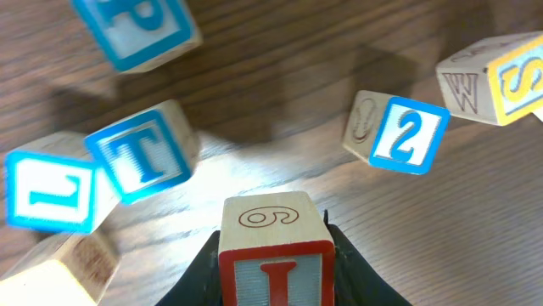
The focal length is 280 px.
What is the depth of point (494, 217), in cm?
17.2
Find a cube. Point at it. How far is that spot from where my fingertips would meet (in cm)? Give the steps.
Where the fingertips would meet: pixel (268, 253), depth ≈ 9.5 cm
Cube: pixel (276, 242), depth ≈ 7.1 cm
Ahead = object depth − fingertip depth = 7.1 − 9.5 = -2.4 cm
Right of the fingertips ≈ 0.2 cm
Down from the fingertips ≈ -1.1 cm
Distance = √(ahead² + right² + down²) = √((-2.4)² + 0.2² + (-1.1)²) = 2.6 cm
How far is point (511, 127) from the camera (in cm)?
15.5
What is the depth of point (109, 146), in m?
0.10
